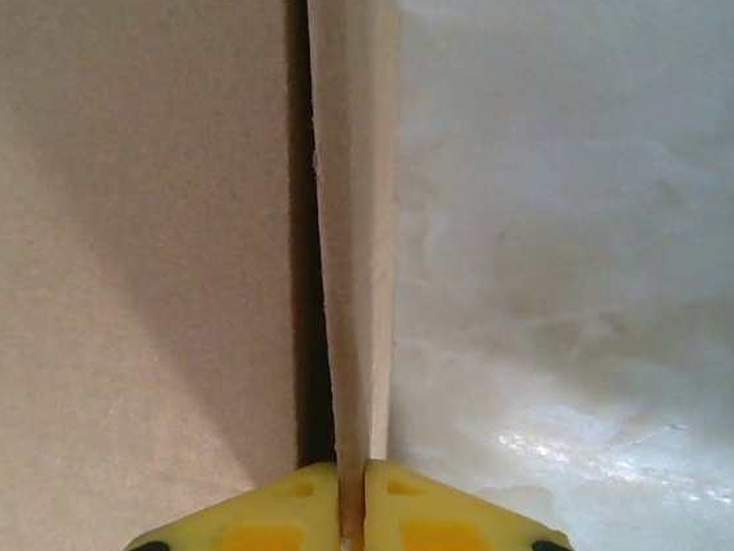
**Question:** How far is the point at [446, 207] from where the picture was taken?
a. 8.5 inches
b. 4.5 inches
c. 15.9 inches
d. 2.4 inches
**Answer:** b.

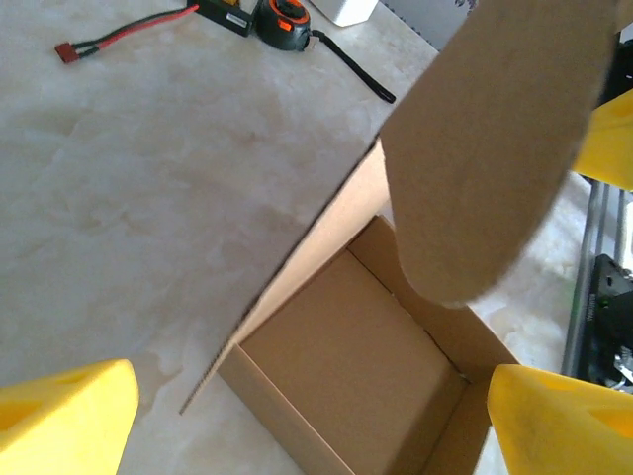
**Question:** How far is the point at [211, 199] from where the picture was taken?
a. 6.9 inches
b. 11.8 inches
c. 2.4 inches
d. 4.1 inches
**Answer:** b.

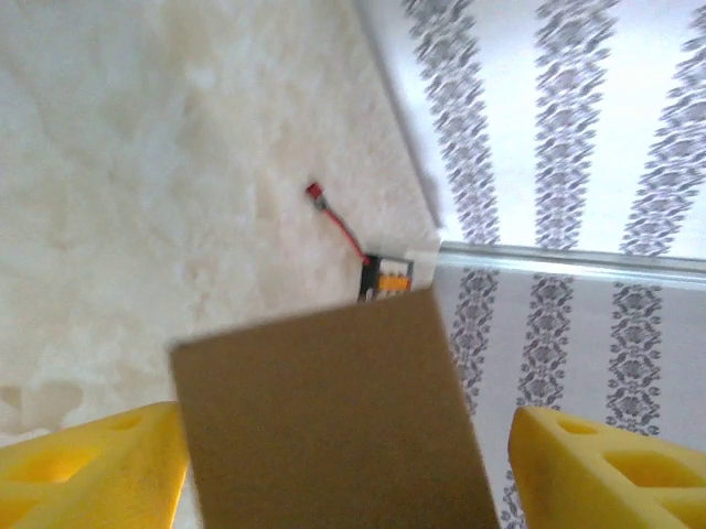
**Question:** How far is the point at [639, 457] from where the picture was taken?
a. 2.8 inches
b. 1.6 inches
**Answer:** a.

